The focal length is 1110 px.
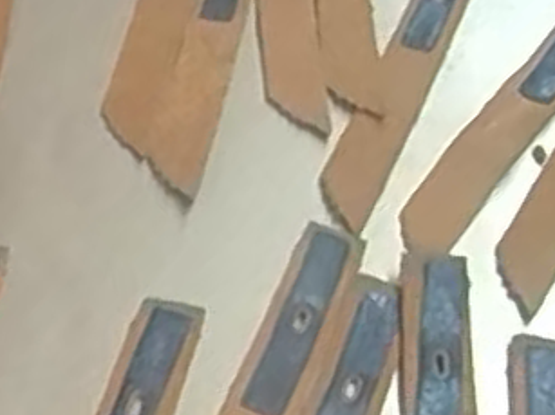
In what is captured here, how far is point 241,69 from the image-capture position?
331mm

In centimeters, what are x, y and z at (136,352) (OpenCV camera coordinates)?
(-3.4, 3.5, 27.0)

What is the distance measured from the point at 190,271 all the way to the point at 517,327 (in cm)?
8.2

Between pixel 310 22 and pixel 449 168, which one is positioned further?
pixel 310 22

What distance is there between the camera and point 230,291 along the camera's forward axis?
281 millimetres

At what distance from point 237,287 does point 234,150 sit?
47mm

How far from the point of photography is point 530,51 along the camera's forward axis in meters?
0.34

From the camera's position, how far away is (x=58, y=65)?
32.8cm

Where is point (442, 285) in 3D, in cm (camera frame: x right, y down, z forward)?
(4.1, 1.9, 28.1)

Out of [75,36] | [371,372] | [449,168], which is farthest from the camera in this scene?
[75,36]

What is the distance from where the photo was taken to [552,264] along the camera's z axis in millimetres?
291

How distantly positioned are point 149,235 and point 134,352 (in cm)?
3.7

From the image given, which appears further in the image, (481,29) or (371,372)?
(481,29)

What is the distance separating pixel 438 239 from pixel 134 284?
80 millimetres

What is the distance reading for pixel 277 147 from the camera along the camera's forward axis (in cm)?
31.4

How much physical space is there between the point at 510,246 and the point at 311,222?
0.05 metres

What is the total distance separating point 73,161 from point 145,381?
7.4 cm

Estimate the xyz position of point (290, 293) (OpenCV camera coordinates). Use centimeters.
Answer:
(0.3, 2.2, 28.3)

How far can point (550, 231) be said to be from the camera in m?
0.30

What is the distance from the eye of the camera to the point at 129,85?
1.070 ft

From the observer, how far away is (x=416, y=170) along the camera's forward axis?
308 millimetres

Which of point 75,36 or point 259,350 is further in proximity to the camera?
point 75,36

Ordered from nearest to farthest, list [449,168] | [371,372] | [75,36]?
[371,372]
[449,168]
[75,36]
